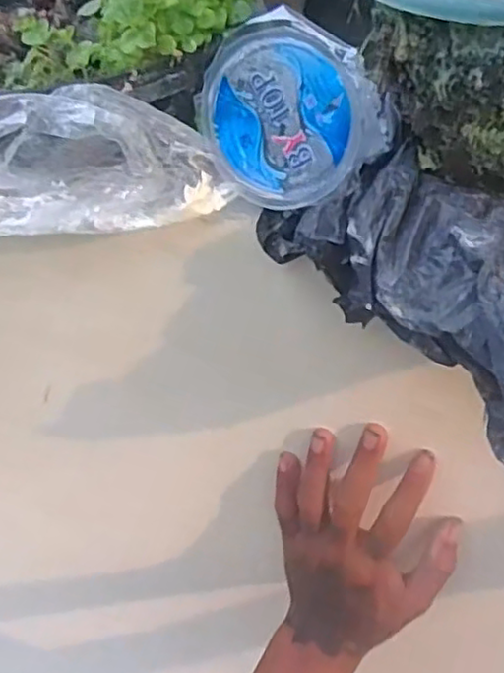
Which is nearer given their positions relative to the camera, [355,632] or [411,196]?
[411,196]

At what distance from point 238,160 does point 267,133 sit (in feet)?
0.06

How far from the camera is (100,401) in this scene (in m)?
0.46

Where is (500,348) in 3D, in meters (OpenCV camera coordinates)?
(0.088, 0.003, 0.229)

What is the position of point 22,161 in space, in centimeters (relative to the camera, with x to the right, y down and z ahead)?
(-9.4, -7.5, 28.0)

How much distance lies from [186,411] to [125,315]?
0.08 m

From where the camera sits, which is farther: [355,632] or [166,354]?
[355,632]

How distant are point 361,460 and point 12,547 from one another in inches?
16.86

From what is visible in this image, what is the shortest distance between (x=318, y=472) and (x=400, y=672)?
110.3cm

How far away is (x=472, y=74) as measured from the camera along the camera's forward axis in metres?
0.23

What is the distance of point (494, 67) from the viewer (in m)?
0.22

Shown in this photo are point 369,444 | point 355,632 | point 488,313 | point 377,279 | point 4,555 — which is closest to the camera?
point 488,313

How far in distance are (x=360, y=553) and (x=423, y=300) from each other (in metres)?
0.23

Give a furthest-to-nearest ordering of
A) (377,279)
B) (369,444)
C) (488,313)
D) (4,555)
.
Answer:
1. (4,555)
2. (369,444)
3. (377,279)
4. (488,313)

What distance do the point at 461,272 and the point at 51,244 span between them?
20.2 centimetres

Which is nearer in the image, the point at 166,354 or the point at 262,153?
the point at 262,153

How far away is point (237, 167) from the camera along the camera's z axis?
0.28 m

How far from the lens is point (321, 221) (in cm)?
27.6

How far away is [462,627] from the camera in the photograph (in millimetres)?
1331

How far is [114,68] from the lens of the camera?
29.7 centimetres

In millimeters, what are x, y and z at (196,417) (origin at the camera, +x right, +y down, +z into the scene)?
(-34, 48, 439)

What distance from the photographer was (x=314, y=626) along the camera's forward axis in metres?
0.47

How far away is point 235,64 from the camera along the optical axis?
26.9 centimetres
